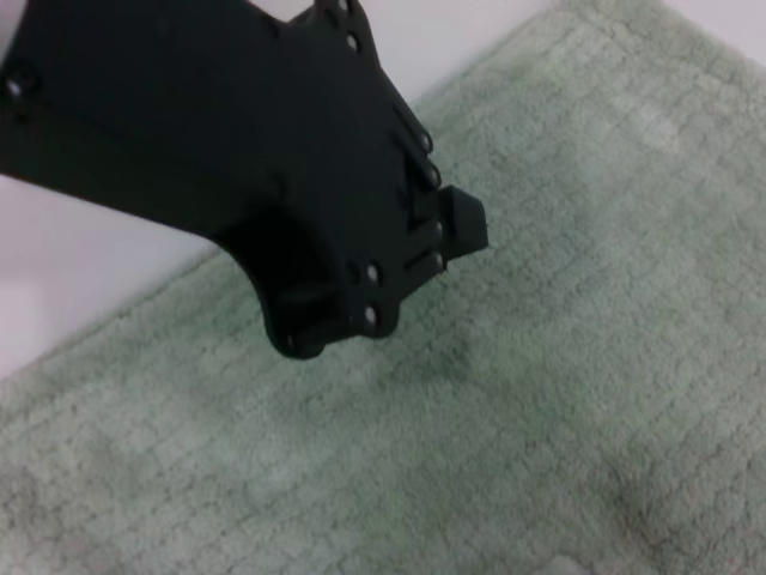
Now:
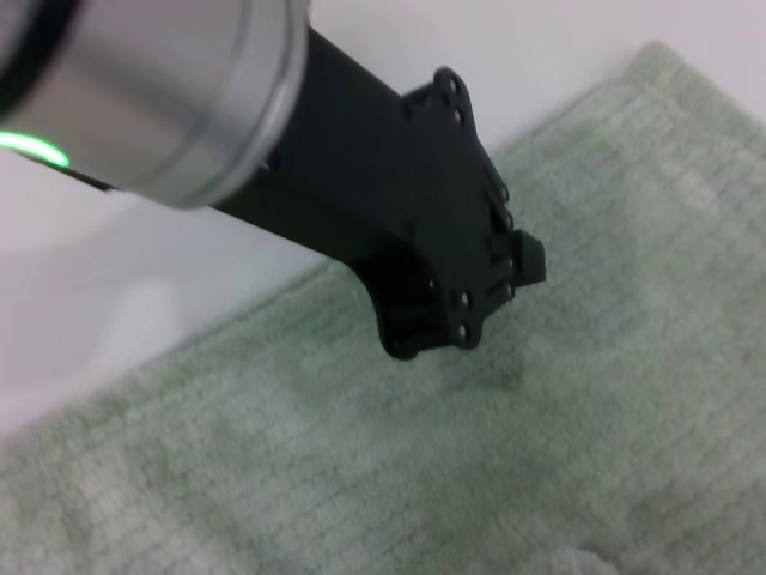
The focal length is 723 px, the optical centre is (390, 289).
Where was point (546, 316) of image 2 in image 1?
[490, 284]
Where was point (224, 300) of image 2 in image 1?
[103, 293]
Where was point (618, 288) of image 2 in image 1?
[572, 244]
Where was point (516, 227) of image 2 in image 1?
[446, 182]
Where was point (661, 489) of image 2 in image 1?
[638, 478]
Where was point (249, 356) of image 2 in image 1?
[134, 358]
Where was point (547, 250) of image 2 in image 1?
[487, 207]
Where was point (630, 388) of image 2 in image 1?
[594, 360]
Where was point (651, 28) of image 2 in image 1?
out of view
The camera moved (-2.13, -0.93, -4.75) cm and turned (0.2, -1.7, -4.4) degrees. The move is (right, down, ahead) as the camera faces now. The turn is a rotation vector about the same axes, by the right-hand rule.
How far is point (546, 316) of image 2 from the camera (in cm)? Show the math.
Same point in image 1: (490, 284)
Lens distortion: small
With the camera's turn undone = (490, 284) rotated by (-0.2, 1.7, 4.4) degrees = (512, 295)
Parallax in x = 512 − 546 = -34 px
Pixels from centre = 512 − 390 = 122 px
Depth = (focal length × move right − pixels from centre × move ahead) ÷ parallax = (723 × (-2.13) − 122 × (-4.75)) ÷ (-34) = (-1539.99 − (-579.5)) ÷ (-34) = -960.49 ÷ (-34) = 28.2 cm
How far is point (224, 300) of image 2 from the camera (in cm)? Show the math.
Same point in image 1: (103, 293)
Lens distortion: small
With the camera's turn undone = (103, 293) rotated by (-0.2, 1.7, 4.4) degrees = (128, 274)
Parallax in x = 128 − 224 = -96 px
Pixels from centre = 128 − 390 = -262 px
Depth = (focal length × move right − pixels from centre × move ahead) ÷ parallax = (723 × (-2.13) − (-262) × (-4.75)) ÷ (-96) = (-1539.99 − 1244.5) ÷ (-96) = -2784.49 ÷ (-96) = 29.0 cm
